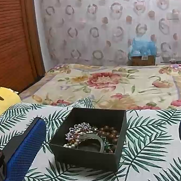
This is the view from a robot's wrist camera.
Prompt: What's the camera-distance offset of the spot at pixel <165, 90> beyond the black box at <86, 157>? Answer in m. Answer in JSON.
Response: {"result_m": 0.75}

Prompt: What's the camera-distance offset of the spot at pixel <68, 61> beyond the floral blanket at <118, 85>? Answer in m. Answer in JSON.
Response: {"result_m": 1.24}

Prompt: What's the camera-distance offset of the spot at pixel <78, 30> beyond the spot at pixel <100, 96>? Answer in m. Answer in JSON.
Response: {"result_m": 1.09}

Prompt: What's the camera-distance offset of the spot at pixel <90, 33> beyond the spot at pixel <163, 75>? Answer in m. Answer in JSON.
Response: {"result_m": 0.93}

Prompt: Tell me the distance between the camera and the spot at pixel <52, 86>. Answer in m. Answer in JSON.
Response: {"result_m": 1.28}

